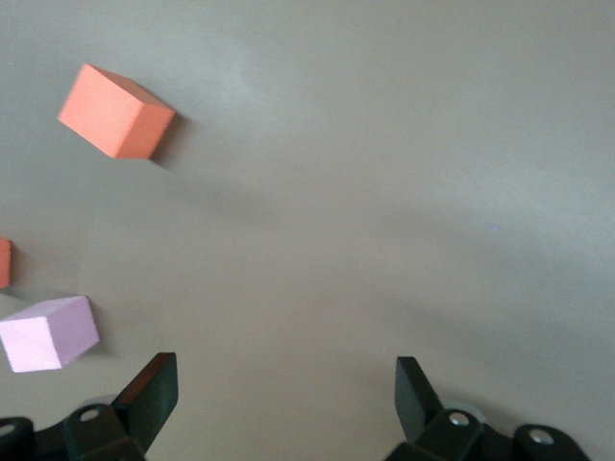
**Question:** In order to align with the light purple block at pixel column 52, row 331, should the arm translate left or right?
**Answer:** Left.

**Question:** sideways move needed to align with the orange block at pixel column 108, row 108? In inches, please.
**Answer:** Left: 7 inches.

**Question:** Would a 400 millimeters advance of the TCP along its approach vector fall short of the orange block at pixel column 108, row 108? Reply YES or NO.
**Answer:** NO.

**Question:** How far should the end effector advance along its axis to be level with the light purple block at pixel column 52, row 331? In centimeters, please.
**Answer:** About 22 centimeters.

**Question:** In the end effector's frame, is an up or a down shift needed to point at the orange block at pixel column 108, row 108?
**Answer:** Up.

